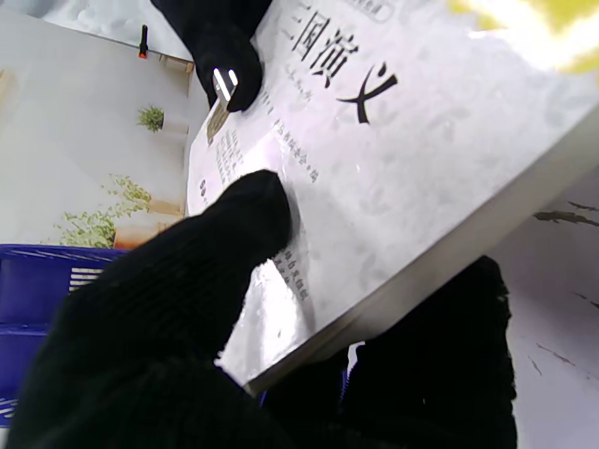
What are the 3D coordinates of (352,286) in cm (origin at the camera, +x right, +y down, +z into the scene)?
(1.3, 1.5, 8.3)

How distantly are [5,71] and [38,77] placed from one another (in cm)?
6.7

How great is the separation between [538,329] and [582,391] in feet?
0.07

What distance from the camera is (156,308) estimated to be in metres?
0.06

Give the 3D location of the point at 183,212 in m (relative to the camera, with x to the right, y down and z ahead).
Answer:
(-0.265, -0.026, 0.781)

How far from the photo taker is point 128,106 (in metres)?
0.91

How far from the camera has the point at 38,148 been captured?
72.7cm

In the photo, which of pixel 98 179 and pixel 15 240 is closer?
pixel 15 240

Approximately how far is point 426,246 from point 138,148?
0.89m

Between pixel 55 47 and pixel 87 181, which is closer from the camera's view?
pixel 87 181

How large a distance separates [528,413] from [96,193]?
795 millimetres

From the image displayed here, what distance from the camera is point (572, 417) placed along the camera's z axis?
0.11 m

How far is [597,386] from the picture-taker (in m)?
0.10

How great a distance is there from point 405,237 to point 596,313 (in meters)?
0.09

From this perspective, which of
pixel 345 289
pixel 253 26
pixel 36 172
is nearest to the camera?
pixel 345 289

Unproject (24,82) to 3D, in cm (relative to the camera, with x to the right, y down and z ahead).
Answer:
(-66.1, -34.1, 82.7)

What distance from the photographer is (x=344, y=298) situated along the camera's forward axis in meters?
0.08

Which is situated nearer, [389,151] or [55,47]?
[389,151]

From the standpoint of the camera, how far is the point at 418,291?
0.258 feet

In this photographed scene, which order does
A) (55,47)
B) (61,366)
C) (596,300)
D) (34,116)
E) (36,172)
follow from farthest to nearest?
(55,47) > (34,116) > (36,172) > (596,300) > (61,366)

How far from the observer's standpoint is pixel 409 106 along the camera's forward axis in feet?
0.28

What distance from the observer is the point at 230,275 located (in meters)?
0.07

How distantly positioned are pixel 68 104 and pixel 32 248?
2.194ft
